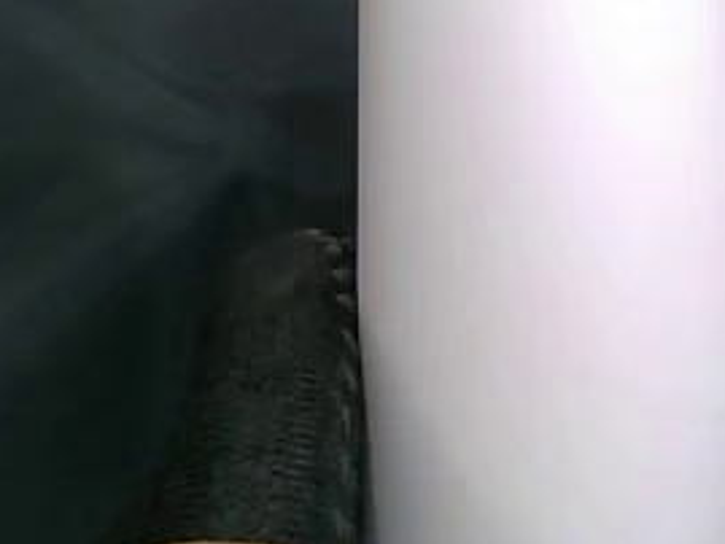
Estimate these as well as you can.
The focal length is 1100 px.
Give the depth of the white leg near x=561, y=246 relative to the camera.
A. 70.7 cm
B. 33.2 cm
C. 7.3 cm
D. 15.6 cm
C
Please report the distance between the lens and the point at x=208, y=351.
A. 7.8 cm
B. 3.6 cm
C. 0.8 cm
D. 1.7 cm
A
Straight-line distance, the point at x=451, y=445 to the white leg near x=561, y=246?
1.5 cm
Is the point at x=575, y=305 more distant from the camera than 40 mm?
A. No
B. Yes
B
